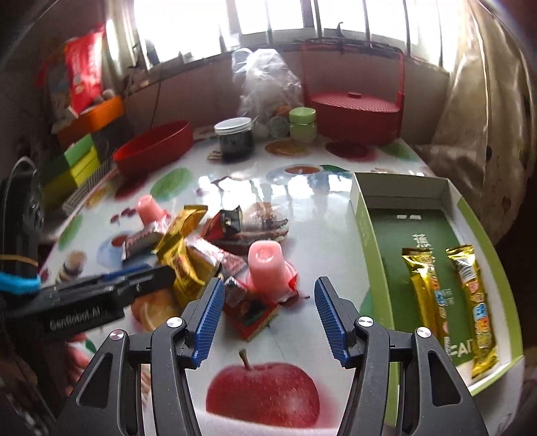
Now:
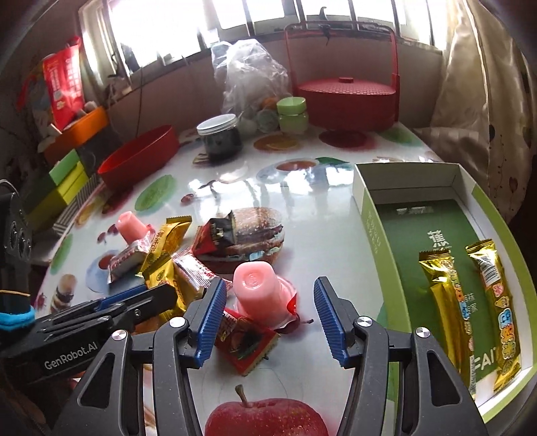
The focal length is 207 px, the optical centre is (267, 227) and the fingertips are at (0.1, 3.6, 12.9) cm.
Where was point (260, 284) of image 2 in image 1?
[270, 258]
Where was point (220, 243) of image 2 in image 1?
[227, 231]
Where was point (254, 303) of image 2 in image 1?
[263, 274]
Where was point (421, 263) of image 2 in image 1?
[404, 257]
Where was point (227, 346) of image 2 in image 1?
[236, 312]
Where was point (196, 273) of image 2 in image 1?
[211, 252]
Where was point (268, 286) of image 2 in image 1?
[276, 263]
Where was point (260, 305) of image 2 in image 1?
[267, 278]
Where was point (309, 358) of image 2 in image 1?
[304, 329]
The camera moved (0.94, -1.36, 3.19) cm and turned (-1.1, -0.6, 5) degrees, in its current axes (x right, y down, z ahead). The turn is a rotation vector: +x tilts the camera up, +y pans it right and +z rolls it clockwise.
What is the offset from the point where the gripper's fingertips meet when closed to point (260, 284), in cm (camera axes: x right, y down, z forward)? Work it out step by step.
In image 1: (270, 258)
Lens distortion: small
With the camera's turn undone = (270, 258) rotated by (1.1, 0.6, -5) degrees = (275, 253)
Shift in y = 253 − 284 = -31 px
Pixels from centre = 253 − 227 = 26 px
Depth = (focal length × move down − pixels from centre × move ahead) / shift = (207 × (-1.36) − 26 × 3.19) / (-31) = (-281.52 − 82.94) / (-31) = -364.46 / (-31) = 11.8 cm
Right of the camera = (x − centre x) × depth / focal length = (260 − 267) × 11.8 / 207 = -0.4 cm
Down from the camera = (y − centre y) × depth / focal length = (284 − 227) × 11.8 / 207 = 3.2 cm
From the fingertips = (right, down, depth) − fingertips = (-0.4, 3.2, 11.8) − (0.1, 3.6, 12.9) = (-0.5, -0.4, -1.1) cm
Between the fingers? yes
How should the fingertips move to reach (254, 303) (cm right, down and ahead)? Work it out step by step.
In image 1: (263, 274)
Lens distortion: too large to triangulate
Depth ≈ 11.7 cm
Right of the camera ≈ -0.8 cm
Down from the camera ≈ 4.5 cm
From the fingertips = (right, down, depth) − fingertips = (-0.8, 4.5, 11.7) − (0.1, 3.6, 12.9) = (-0.9, 0.9, -1.2) cm
Between the fingers? yes
